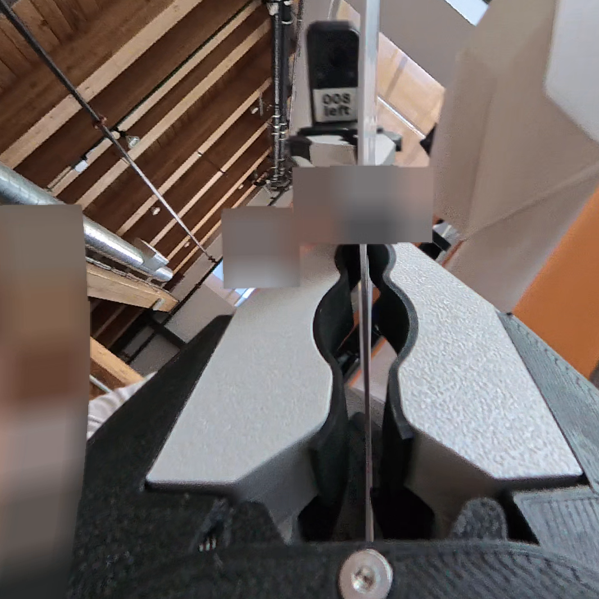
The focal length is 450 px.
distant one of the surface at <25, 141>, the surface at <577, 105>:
surface at <25, 141>
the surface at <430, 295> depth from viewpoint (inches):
3.8
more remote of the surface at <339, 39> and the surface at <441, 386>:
surface at <339, 39>
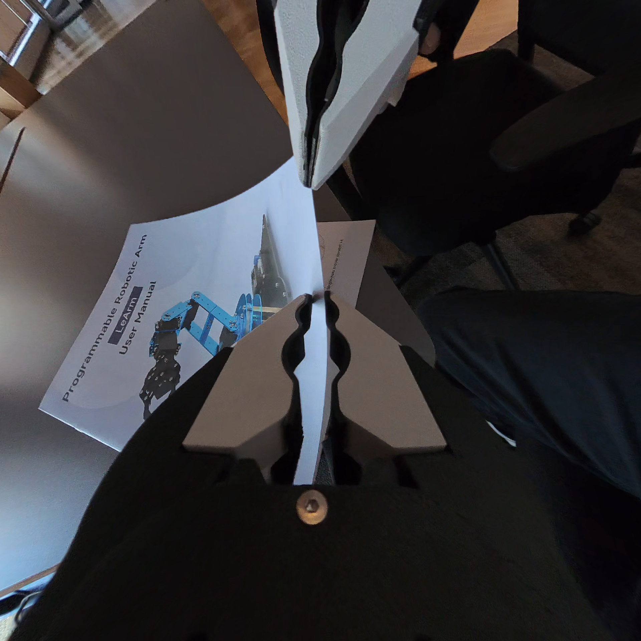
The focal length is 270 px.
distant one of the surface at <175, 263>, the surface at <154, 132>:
surface at <154, 132>
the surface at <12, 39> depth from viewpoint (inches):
195.6
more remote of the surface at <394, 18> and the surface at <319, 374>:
surface at <319, 374>
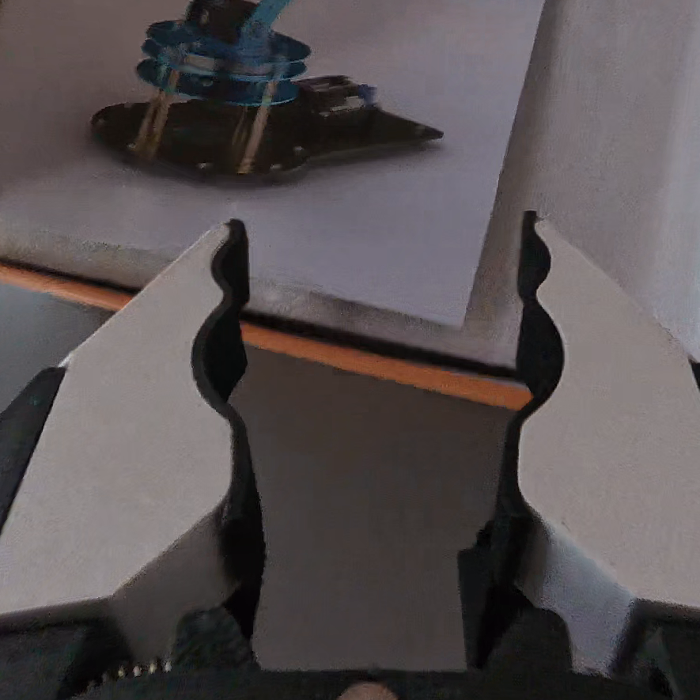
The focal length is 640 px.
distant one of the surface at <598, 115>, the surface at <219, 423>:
surface at <598, 115>
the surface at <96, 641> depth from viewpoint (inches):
2.6
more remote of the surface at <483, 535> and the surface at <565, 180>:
surface at <483, 535>
